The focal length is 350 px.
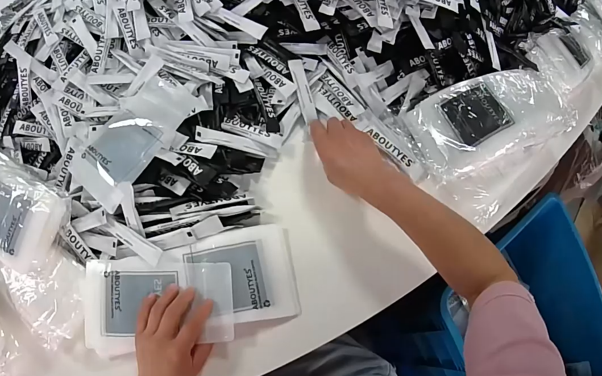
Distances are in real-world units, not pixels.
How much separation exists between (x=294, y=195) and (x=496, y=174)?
32.4cm

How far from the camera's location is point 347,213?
0.49 metres

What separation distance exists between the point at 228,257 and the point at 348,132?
0.22 meters

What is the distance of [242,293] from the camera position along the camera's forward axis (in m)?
0.41

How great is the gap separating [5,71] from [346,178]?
0.62 meters

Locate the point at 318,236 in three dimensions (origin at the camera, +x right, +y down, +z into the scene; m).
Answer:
(0.024, 0.065, 0.471)

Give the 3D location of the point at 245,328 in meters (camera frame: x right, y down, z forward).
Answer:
(-0.063, 0.178, 0.414)

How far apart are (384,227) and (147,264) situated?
1.060ft

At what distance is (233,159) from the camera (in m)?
0.49

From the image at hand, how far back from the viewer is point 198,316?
379 mm

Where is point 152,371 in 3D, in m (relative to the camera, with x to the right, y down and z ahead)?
(-0.161, 0.216, 0.337)

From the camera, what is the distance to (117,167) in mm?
417

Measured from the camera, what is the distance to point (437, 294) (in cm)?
54.8

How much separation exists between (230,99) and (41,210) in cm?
32.3

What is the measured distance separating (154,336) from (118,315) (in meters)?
0.06

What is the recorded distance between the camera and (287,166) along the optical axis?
0.51 metres

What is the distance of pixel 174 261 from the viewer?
1.376 ft

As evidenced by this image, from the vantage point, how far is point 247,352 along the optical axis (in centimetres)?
39.9
